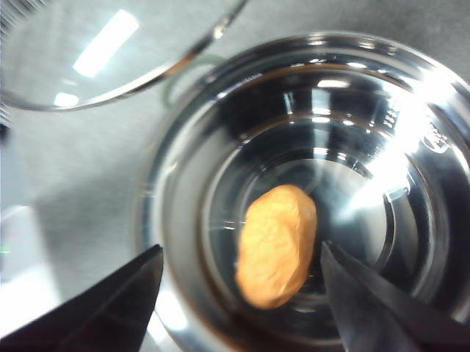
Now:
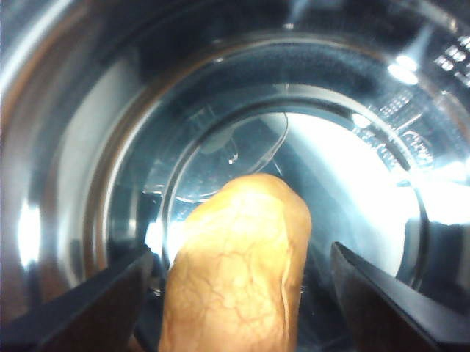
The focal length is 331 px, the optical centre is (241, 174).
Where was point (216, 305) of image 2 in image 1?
[264, 237]
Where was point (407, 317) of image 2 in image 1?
on the gripper
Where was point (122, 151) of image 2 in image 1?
[217, 175]
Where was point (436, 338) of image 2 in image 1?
on the gripper
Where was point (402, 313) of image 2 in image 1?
on the gripper
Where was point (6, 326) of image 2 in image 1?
on the gripper
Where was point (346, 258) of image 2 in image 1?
on the gripper
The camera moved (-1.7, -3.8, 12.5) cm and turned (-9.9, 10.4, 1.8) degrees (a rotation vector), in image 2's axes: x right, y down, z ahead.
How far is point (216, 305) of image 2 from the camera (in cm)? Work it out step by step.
In image 1: (264, 237)
Lens distortion: small
With the camera's turn undone = (264, 237) rotated by (9.9, -10.4, -1.8) degrees = (205, 179)
Parallax in y = 179 - 305 = -126 px
Pixels from centre = 179 - 174 = 5 px
Depth = (focal length * move down - pixels from centre * move ahead) / parallax = (331 * (-3.8) - 5 * 12.5) / (-126) = (-1257.8 - 62.5) / (-126) = -1320.3 / (-126) = 10.5 cm
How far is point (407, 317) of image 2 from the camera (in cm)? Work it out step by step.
In image 1: it moves with the camera, so can't triangulate
Depth by eye ~ 7.8 cm
